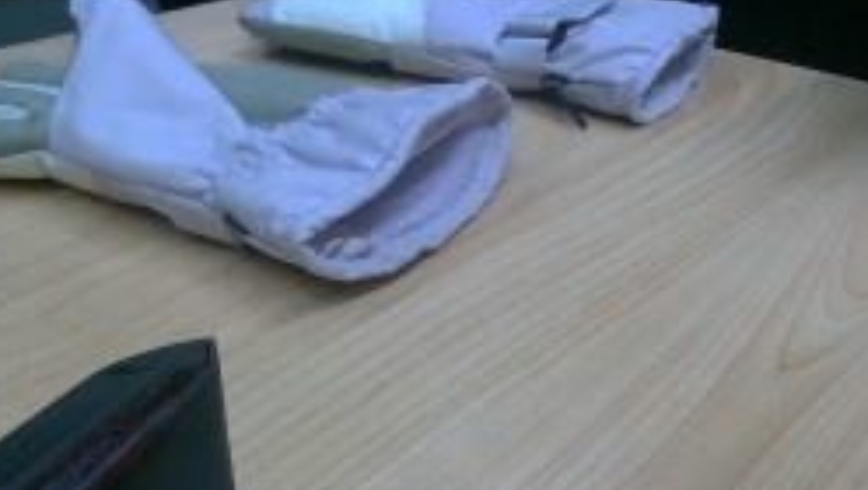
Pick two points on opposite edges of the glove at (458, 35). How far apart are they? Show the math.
Actual span ≈ 24.0 cm
Endpoints: (247, 9), (702, 66)
Apparent span = √((702 - 247)² + (66 - 9)²) = 459 px
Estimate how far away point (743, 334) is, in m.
0.22
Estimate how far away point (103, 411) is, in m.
0.07
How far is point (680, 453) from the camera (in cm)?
18.0
